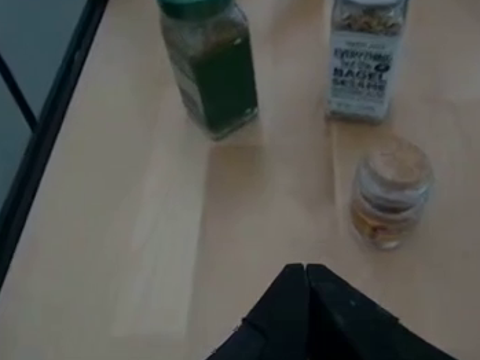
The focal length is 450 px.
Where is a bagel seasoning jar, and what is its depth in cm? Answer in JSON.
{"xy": [373, 40], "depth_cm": 25.9}
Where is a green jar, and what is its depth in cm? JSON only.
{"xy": [208, 46], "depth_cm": 25.8}
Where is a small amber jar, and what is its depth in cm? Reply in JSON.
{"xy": [391, 195], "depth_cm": 22.8}
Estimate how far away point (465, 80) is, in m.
0.337
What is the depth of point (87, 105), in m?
0.354
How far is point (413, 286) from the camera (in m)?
0.252
